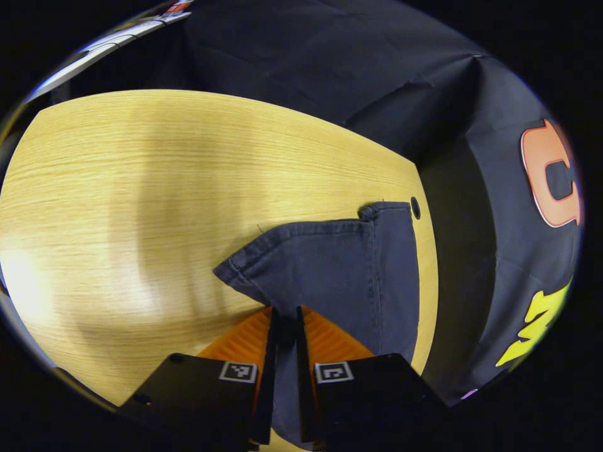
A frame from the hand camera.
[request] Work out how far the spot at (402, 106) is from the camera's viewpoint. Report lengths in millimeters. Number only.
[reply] 467
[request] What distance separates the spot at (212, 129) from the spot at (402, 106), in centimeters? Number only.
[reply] 60
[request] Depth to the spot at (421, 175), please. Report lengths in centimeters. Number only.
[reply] 53
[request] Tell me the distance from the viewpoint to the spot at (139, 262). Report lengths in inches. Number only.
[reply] 4
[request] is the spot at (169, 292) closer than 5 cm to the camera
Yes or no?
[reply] No
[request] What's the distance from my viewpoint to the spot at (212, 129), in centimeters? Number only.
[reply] 17
